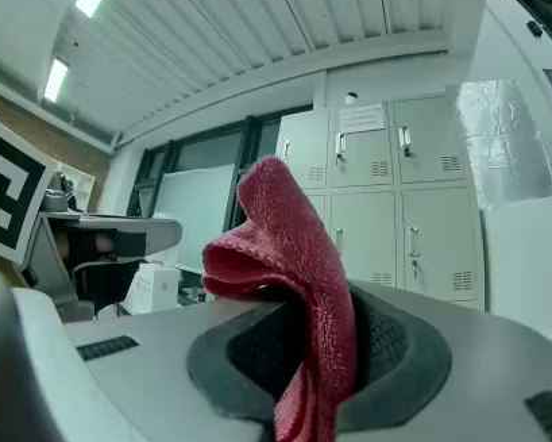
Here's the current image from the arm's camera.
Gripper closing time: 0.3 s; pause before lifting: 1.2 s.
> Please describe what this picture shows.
A reddish-pink cloth is held up by a dark gripper in an office-like room with pale metal lockers, a desk and a corrugated ceiling.
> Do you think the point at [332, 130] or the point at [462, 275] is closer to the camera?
the point at [462, 275]
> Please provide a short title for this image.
Cloth Held Before Office Lockers
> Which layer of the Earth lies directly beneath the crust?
The mantle
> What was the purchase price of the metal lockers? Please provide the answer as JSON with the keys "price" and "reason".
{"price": null, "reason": "The price cannot be determined from the photo."}
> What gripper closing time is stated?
The stated gripper closing time is 0.3 s.
